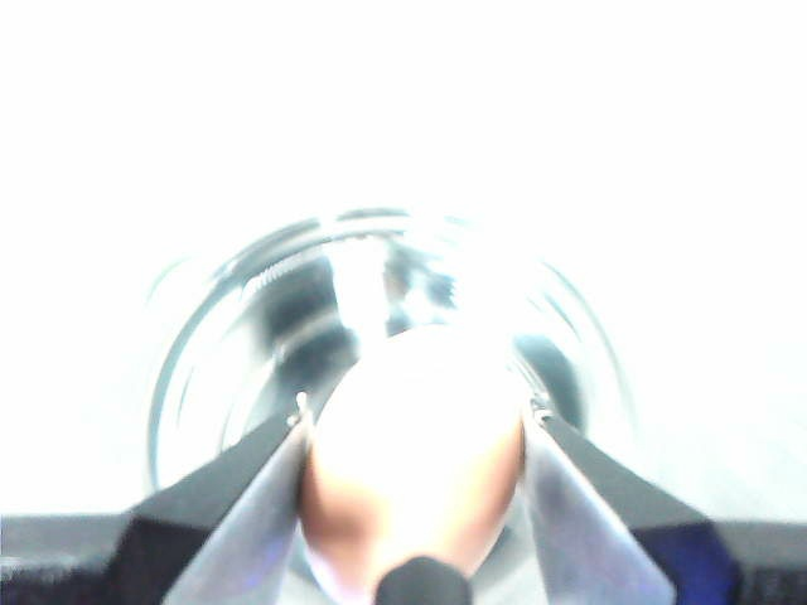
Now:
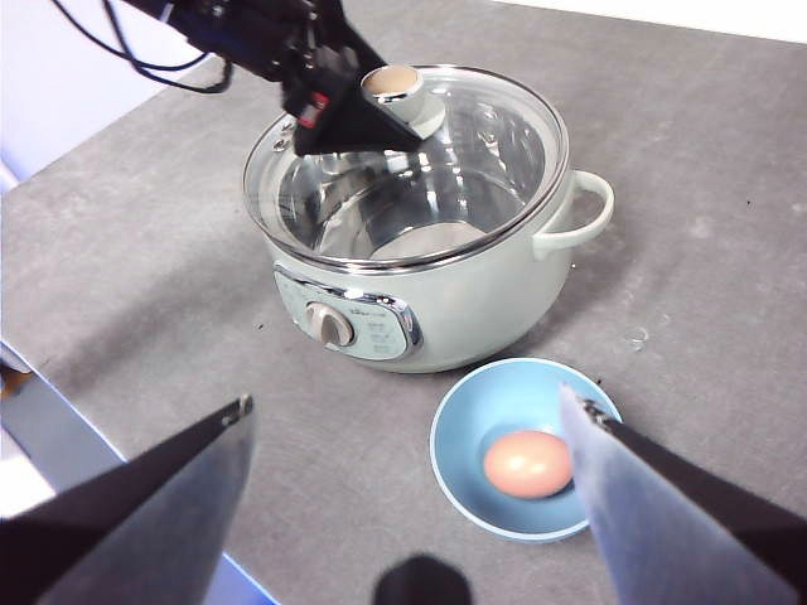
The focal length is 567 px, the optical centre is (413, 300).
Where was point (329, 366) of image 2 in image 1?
out of view
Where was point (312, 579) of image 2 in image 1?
out of view
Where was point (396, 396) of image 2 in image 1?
out of view
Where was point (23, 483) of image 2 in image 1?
out of view
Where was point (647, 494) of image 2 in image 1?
on the gripper
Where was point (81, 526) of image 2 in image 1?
on the gripper
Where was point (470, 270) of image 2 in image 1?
out of view
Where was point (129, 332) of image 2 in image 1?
out of view
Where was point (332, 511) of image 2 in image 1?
out of view
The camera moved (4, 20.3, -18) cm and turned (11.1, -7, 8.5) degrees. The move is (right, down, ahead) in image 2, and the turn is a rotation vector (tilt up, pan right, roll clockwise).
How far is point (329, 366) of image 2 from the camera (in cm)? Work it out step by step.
Match in image 1: out of view, so can't triangulate
Depth ~ 48.2 cm
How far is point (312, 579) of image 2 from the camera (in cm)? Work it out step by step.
Match in image 1: out of view, so can't triangulate
Depth ~ 37.4 cm
